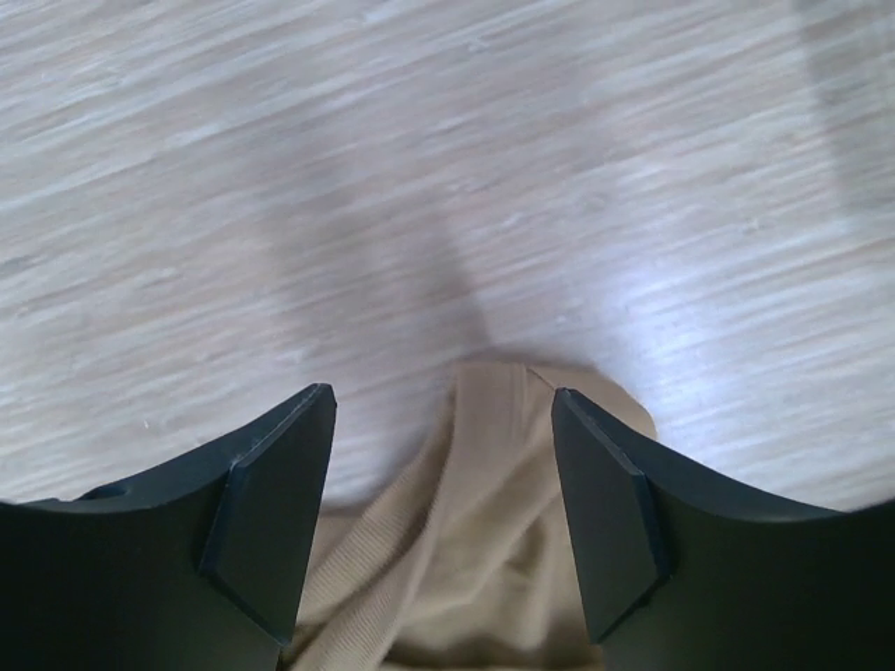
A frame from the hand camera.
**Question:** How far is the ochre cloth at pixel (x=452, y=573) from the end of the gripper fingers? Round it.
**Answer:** approximately 0.10 meters

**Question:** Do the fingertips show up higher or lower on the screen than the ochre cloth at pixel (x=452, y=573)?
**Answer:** higher

